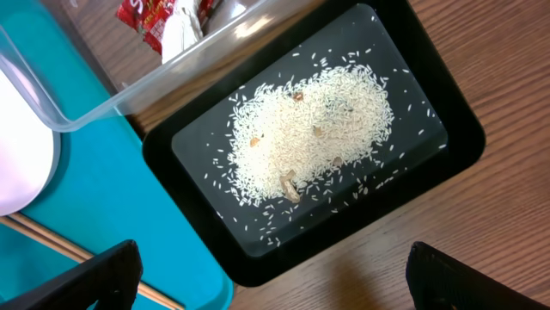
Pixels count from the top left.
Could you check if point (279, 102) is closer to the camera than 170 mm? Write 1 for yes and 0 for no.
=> 0
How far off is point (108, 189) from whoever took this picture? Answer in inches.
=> 12.6 in
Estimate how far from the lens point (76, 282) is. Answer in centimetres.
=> 6.6 cm
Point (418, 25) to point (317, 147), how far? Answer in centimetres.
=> 13.8 cm
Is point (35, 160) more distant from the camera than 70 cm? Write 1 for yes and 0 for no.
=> 0
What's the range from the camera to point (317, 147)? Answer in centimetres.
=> 28.9 cm
